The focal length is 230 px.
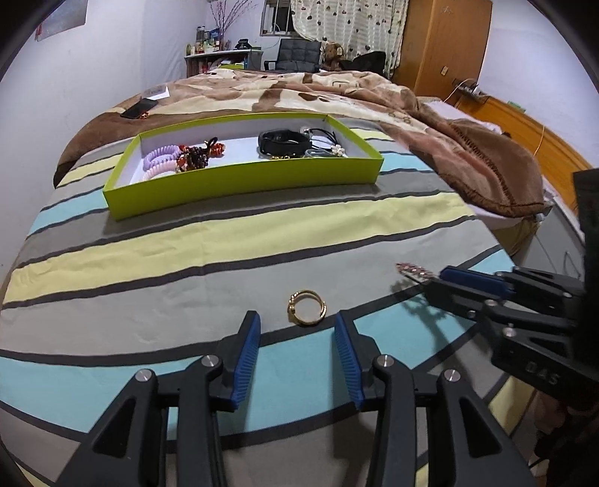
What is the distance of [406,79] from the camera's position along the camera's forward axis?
143.7 cm

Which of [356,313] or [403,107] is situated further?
[403,107]

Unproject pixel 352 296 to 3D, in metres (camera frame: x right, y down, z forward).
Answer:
(0.036, 0.026, 0.145)

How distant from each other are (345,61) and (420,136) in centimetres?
180.9

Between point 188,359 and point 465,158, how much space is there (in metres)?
0.897

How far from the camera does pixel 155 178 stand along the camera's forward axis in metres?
0.153

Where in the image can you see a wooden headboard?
[524,127]

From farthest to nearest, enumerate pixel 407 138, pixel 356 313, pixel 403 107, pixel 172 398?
pixel 403 107 → pixel 407 138 → pixel 356 313 → pixel 172 398

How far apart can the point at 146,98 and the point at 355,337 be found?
3.377ft

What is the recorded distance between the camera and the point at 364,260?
0.166 m

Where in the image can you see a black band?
(283, 144)

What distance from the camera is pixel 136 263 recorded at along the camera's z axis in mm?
139

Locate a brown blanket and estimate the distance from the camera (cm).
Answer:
[431, 124], 78.6 cm

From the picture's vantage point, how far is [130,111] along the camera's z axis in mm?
525

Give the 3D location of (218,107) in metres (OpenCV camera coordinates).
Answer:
(-0.248, -0.479, 0.592)

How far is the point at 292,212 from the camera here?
18.9 cm

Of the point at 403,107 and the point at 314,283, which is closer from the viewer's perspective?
the point at 314,283

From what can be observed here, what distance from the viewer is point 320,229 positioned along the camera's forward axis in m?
0.180

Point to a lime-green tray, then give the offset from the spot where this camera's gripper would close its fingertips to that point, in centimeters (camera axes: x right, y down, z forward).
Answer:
(240, 184), offset (-4.9, -9.8, 5.8)

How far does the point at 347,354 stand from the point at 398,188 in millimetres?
213

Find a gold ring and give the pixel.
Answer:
(306,308)

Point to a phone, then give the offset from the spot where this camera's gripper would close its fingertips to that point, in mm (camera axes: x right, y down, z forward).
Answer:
[139,109], offset (-560, -562, 416)

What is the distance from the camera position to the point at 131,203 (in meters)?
0.159
